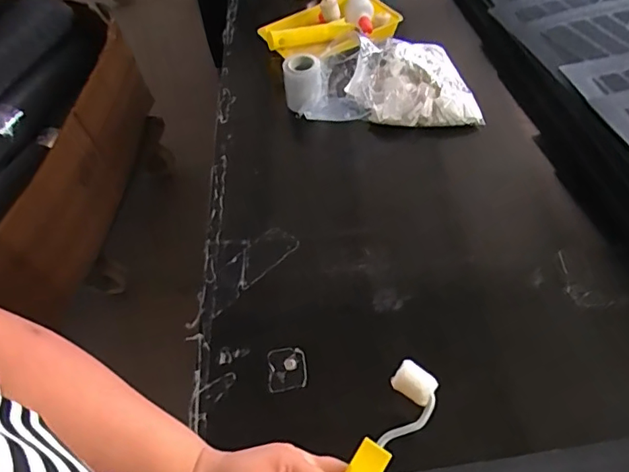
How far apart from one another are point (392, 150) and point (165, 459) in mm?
481

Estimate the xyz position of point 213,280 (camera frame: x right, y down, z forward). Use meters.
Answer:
(-0.112, 0.050, 0.568)

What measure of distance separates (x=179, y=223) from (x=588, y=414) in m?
1.482

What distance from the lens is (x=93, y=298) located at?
151.5 centimetres

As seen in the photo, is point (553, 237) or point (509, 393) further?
point (553, 237)

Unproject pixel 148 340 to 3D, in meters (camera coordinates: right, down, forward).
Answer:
(-0.497, 0.313, 1.534)

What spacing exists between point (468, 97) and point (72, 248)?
95.2 centimetres

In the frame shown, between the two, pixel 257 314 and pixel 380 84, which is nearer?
pixel 257 314

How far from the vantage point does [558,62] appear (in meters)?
0.675

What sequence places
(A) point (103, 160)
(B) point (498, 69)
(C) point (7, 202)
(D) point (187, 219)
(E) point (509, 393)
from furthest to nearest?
(D) point (187, 219) → (A) point (103, 160) → (C) point (7, 202) → (B) point (498, 69) → (E) point (509, 393)

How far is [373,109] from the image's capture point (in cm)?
67.4

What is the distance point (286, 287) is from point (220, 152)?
23.3 cm

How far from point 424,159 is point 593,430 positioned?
0.359 m

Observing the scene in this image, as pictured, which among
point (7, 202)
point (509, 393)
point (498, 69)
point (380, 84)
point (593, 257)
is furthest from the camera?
point (7, 202)

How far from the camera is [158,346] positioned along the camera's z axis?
153.9 centimetres

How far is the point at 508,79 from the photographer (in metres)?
0.747

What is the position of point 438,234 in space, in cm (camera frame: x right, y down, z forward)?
(14.2, -0.2, 58.6)

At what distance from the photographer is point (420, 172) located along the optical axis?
0.653 meters

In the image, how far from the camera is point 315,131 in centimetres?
70.3

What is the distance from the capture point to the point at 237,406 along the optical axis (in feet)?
1.587

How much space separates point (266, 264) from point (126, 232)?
4.154 ft

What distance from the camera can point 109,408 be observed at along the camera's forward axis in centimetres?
37.8

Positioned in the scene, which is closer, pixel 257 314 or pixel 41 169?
pixel 257 314
